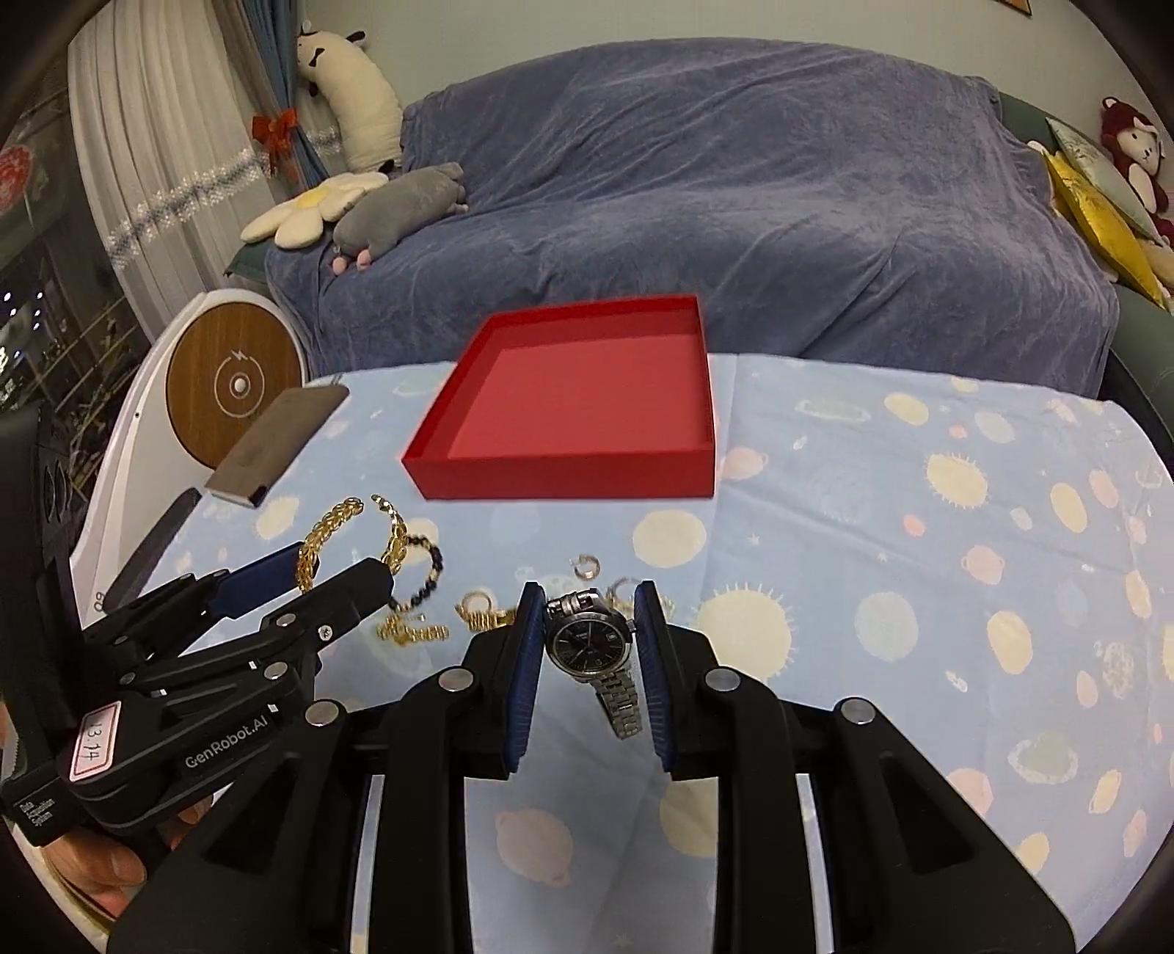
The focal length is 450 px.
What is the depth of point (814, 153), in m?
0.814
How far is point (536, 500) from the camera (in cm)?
35.0
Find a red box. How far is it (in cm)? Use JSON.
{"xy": [564, 402], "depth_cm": 43.1}
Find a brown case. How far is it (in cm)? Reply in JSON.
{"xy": [263, 455], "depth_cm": 46.3}
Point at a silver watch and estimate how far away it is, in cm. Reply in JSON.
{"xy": [588, 637], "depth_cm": 11.3}
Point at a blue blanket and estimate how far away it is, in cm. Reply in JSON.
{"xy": [841, 203], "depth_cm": 74.4}
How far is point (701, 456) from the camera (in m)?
0.290
